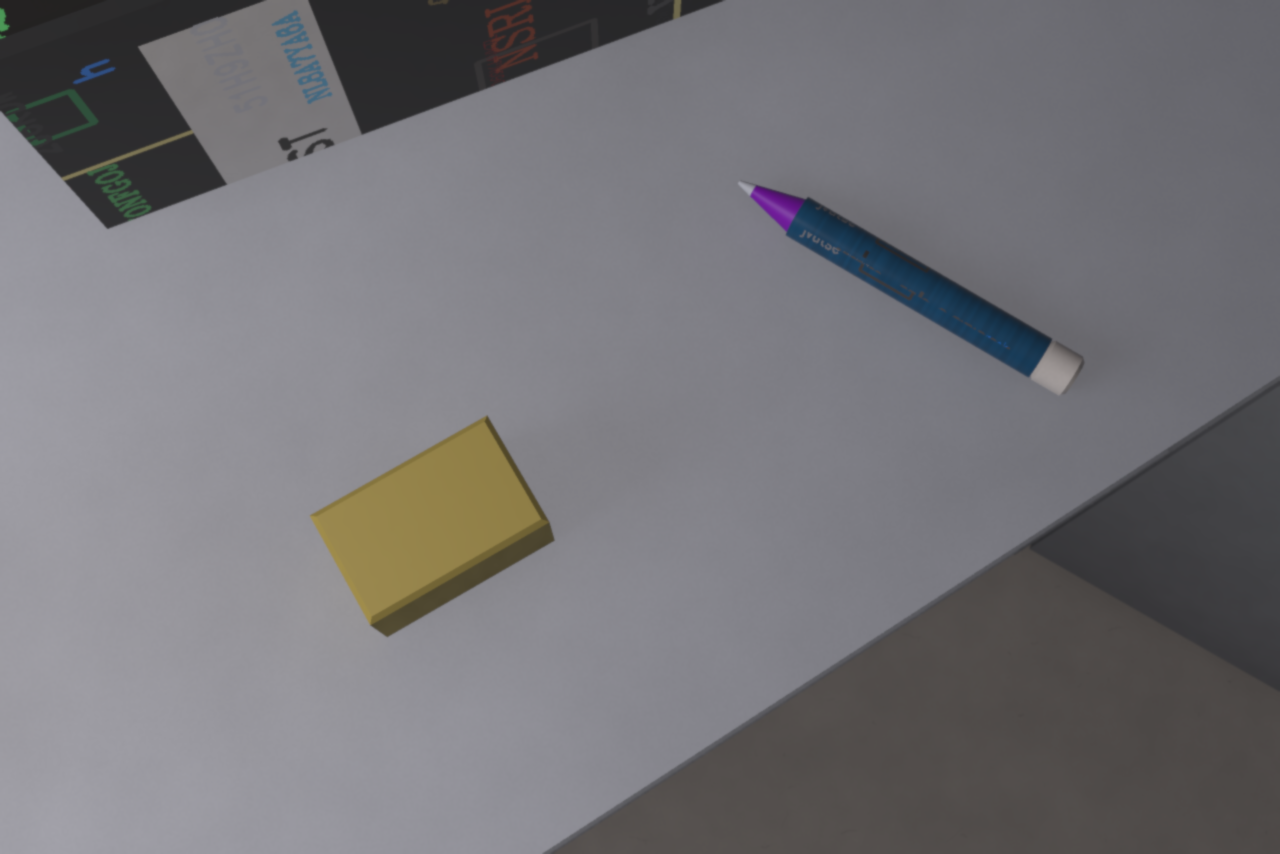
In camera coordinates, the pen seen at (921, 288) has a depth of 407 millimeters.
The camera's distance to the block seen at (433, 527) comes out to 375 millimeters.
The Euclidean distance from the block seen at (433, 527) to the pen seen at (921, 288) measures 128 millimeters.
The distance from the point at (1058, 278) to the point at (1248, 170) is 56 millimeters.
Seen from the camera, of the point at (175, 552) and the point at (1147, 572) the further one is the point at (1147, 572).
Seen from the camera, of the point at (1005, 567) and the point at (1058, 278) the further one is the point at (1005, 567).
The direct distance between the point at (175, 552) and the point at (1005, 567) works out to 640 millimeters.
